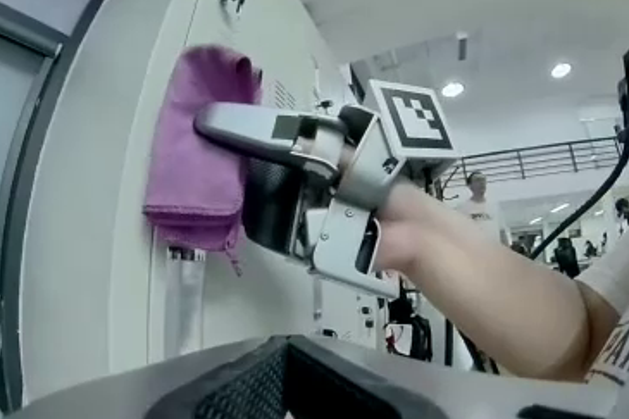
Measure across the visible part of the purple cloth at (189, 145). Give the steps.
Actual size ~ 5.5 cm
Edges: (153, 140), (231, 152)
Apparent size = sqrt((231 - 153)**2 + (152 - 140)**2) = 79 px
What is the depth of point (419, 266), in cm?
17.8
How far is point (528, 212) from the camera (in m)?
5.251
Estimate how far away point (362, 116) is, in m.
0.166
